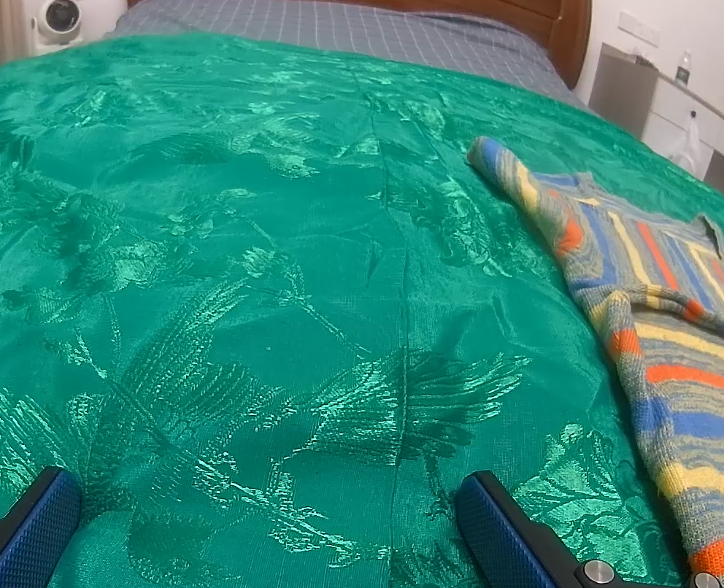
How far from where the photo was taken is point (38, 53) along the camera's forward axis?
4.343 feet

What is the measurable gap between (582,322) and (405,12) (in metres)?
1.600

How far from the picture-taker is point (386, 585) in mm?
73

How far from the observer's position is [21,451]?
75 mm

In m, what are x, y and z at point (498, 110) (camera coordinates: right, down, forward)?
(0.189, -0.243, 0.549)

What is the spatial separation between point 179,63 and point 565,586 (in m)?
0.609

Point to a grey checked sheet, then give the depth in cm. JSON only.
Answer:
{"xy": [333, 23], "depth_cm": 118.0}

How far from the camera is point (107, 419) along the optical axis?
0.288ft

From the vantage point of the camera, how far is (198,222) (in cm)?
16.5

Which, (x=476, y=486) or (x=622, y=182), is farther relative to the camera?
(x=622, y=182)

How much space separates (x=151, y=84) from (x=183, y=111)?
0.126 m

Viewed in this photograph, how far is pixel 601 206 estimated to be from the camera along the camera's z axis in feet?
1.008

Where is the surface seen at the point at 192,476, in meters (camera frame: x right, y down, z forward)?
(-0.034, 0.037, 0.082)

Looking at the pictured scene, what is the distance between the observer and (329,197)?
20.2 centimetres

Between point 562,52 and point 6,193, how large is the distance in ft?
6.308

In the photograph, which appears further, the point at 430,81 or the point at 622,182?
the point at 430,81

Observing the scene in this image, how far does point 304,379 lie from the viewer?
11.0 cm

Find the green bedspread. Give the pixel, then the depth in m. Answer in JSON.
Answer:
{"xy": [201, 300], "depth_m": 0.126}
